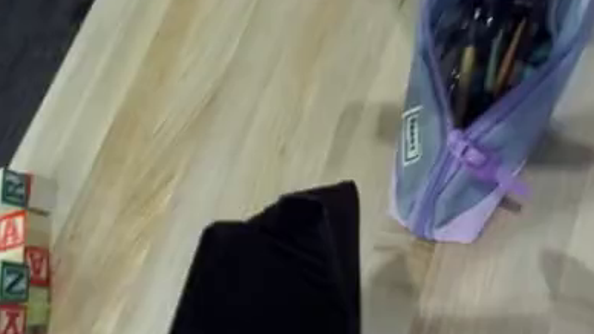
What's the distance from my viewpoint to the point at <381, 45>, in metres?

approximately 0.48 metres

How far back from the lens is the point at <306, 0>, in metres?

approximately 0.52 metres

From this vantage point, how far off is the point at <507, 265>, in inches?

approximately 15 inches

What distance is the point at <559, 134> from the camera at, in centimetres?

approximately 41 centimetres

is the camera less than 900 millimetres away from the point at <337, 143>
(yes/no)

yes

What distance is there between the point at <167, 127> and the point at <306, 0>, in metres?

approximately 0.17 metres

